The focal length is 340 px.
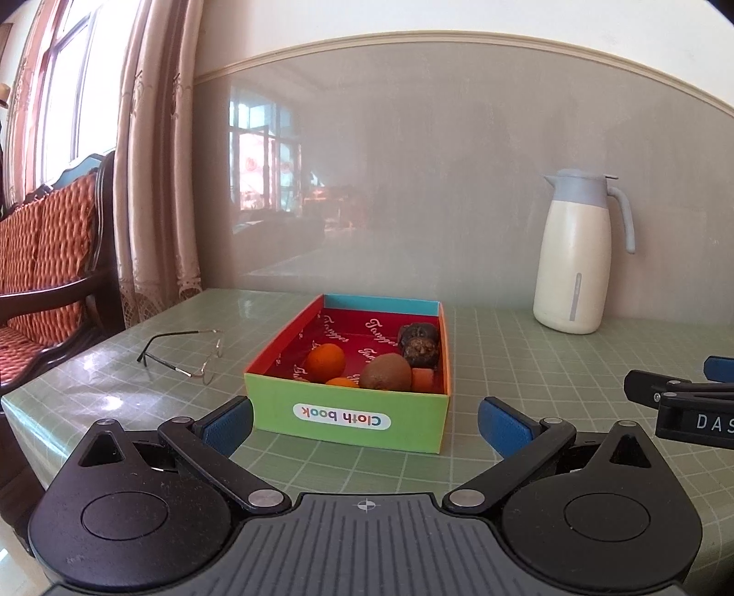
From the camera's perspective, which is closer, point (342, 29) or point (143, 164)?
point (342, 29)

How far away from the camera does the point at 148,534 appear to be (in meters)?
0.042

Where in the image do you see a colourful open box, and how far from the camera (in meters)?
(347, 420), 0.253 meters

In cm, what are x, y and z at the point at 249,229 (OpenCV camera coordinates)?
(-26.0, -19.5, 71.3)

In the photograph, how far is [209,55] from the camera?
0.601m

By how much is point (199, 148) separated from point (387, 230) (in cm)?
50.6

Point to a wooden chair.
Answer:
[51,257]

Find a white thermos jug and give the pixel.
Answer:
(577, 257)

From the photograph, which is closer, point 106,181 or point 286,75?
point 286,75

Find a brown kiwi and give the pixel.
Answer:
[384,372]

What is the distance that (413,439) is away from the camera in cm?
25.0

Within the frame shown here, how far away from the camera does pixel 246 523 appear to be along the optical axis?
0.052 meters

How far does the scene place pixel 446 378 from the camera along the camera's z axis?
26.8cm

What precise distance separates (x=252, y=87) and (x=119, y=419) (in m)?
0.699

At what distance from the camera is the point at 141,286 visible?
0.637m

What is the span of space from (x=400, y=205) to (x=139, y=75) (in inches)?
26.14

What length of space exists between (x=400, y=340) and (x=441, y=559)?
37.2 cm

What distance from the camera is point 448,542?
0.159ft

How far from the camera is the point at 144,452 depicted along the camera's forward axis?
3.02 inches

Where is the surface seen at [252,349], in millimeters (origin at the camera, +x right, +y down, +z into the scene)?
(-149, 43, 429)
